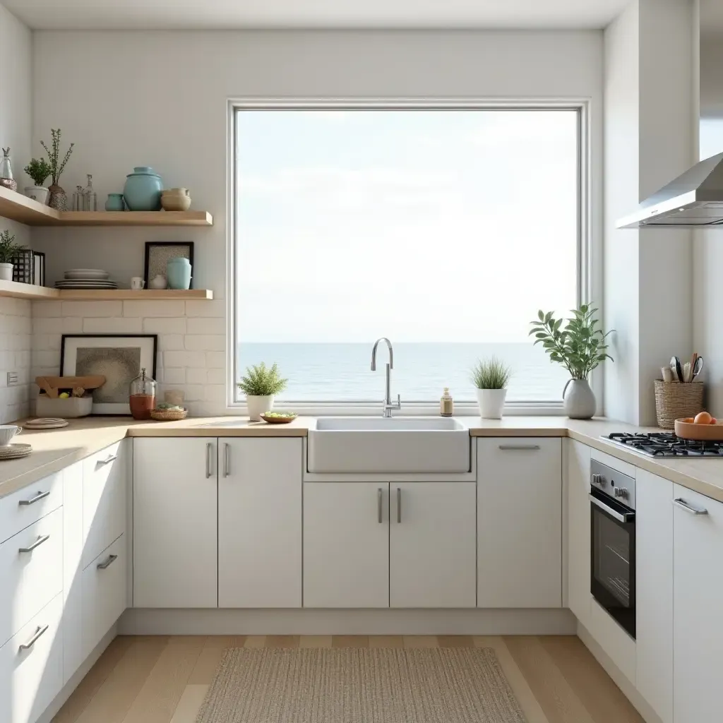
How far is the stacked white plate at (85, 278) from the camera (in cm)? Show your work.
Edge pixels: (54, 284), (117, 284)
True size ~ 31.4 cm
Size in the image = 117 - 54 = 63 px
Focal length ~ 720 px
Distance = focal length * true size / size in the image = 720 * 31.4 / 63 = 358.9 cm
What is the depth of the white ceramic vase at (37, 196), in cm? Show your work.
Edge pixels: (25, 193), (49, 193)
True size ~ 11.6 cm
Size in the image = 49 - 25 = 24 px
Distance = focal length * true size / size in the image = 720 * 11.6 / 24 = 348.0 cm
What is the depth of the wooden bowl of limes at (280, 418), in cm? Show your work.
Edge pixels: (260, 416), (295, 419)
True size ~ 16.7 cm
Size in the image = sqrt((295 - 260)**2 + (419 - 416)**2) = 35 px
Distance = focal length * true size / size in the image = 720 * 16.7 / 35 = 343.5 cm
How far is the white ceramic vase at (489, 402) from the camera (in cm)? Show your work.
Edge pixels: (491, 388), (491, 419)
True size ~ 15.5 cm
Size in the image = 419 - 388 = 31 px
Distance = focal length * true size / size in the image = 720 * 15.5 / 31 = 360.0 cm
